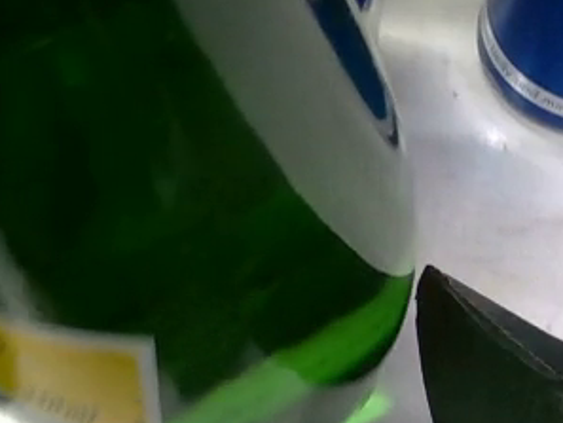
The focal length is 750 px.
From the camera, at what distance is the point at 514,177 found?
0.184m

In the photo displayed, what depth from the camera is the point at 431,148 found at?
188mm

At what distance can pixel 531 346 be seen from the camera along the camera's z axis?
0.106 m

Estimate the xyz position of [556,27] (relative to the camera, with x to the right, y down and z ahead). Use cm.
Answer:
(5.5, -3.7, 15.4)

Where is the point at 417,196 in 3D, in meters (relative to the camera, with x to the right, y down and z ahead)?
(0.033, -0.004, 0.184)

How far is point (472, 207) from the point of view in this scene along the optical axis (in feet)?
0.598

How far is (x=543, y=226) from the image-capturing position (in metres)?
0.180

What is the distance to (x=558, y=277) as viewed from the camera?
175 mm

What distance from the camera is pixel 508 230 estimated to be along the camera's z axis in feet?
0.590

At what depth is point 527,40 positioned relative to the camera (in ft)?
0.539

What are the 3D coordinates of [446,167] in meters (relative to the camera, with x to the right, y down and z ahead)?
(0.040, -0.011, 0.186)

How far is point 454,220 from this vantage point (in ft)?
0.595
